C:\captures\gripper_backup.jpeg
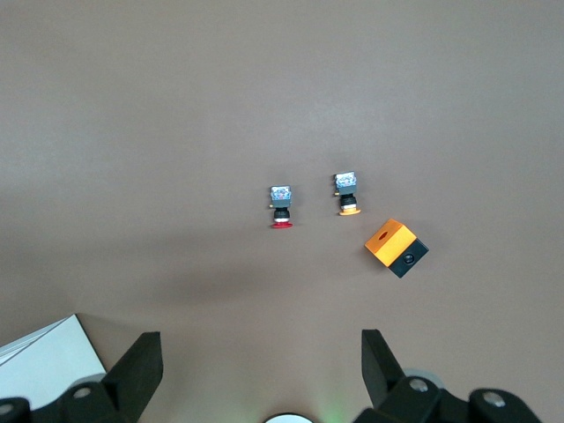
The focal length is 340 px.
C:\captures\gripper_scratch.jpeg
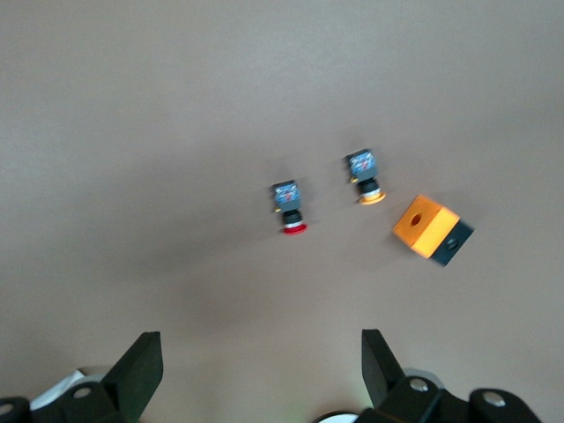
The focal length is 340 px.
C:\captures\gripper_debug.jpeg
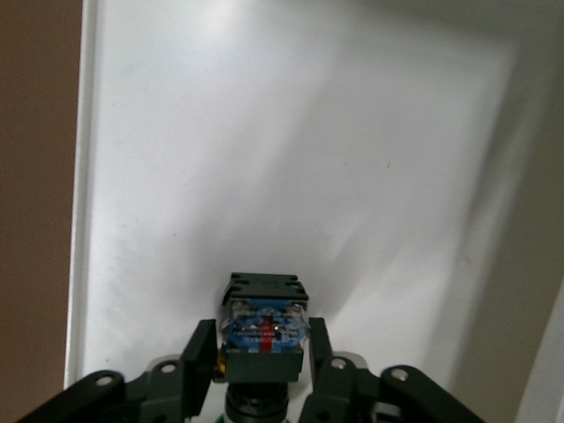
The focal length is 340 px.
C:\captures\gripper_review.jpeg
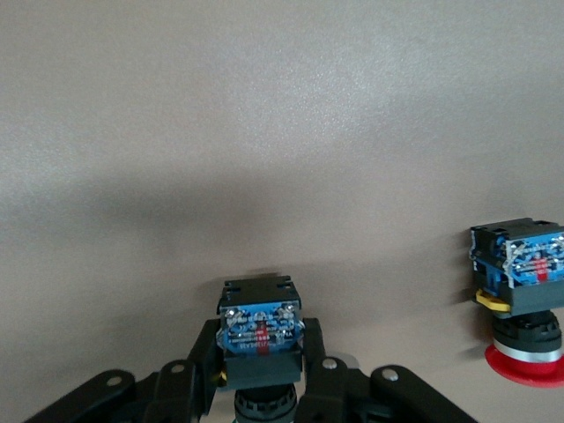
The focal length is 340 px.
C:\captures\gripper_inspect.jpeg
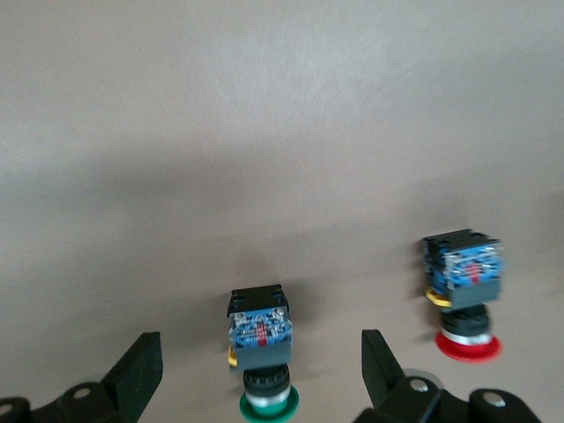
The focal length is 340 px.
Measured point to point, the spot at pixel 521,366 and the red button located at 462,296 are 4.5 inches apart.
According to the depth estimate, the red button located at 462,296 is 8.0 inches from the camera.
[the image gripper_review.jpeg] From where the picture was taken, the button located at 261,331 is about 5.6 inches away.
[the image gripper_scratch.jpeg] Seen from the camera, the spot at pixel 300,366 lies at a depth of 24.8 inches.
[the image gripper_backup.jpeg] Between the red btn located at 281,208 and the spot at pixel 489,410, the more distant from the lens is the red btn located at 281,208.
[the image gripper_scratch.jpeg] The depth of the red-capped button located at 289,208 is 19.8 inches.
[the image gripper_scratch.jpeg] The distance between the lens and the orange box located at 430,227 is 19.0 inches.
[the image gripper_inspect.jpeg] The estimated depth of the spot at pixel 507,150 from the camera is 8.4 inches.
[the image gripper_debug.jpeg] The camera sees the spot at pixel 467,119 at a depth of 6.5 inches.
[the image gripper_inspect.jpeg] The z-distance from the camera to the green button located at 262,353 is 7.8 inches.
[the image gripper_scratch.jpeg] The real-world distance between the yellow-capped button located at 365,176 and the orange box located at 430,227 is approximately 4.6 inches.
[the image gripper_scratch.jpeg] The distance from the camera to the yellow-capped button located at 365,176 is 19.7 inches.
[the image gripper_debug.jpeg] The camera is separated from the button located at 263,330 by 5.3 inches.
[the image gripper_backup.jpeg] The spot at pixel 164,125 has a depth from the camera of 24.6 inches.
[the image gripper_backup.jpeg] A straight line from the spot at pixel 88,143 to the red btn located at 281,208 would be 14.9 inches long.
